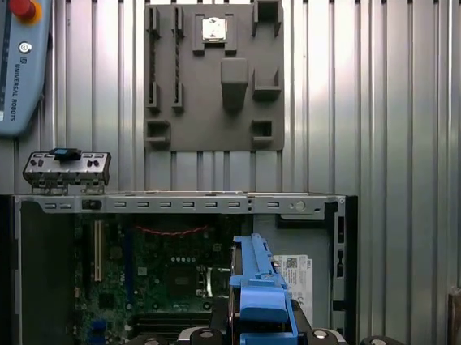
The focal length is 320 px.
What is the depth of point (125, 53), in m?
0.481
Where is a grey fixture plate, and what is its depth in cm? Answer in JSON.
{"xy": [214, 75], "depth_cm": 47.4}
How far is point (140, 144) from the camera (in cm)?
48.3
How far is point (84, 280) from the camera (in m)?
0.463
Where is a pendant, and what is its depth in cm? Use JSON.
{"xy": [9, 63], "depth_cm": 44.4}
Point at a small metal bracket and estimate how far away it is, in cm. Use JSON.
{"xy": [66, 168], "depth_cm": 34.9}
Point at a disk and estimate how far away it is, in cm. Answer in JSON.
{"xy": [257, 285], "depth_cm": 13.6}
